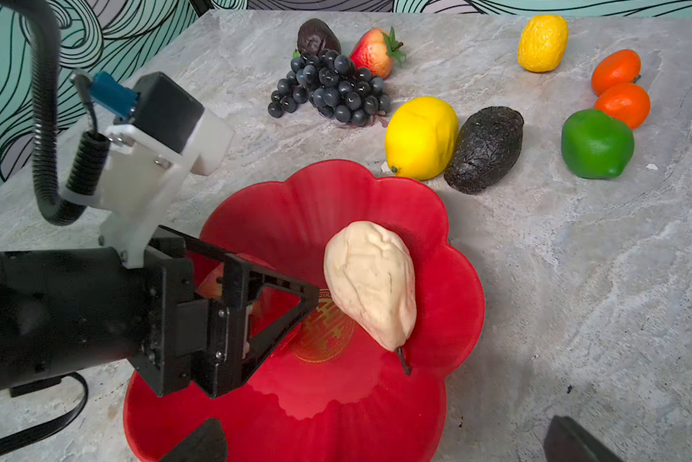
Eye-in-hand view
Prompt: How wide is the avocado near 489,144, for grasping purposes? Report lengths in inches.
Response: About 2.1 inches across.

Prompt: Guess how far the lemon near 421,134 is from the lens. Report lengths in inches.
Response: Around 11.6 inches.

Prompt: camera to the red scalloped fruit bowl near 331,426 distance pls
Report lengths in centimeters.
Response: Depth: 22.4 centimeters.

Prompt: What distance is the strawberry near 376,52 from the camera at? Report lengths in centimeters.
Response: 40.1 centimeters, roughly.

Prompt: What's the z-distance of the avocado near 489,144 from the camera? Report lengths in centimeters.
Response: Its depth is about 27.9 centimeters.

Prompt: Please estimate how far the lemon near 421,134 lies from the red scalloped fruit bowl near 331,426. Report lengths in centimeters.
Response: roughly 23.3 centimeters

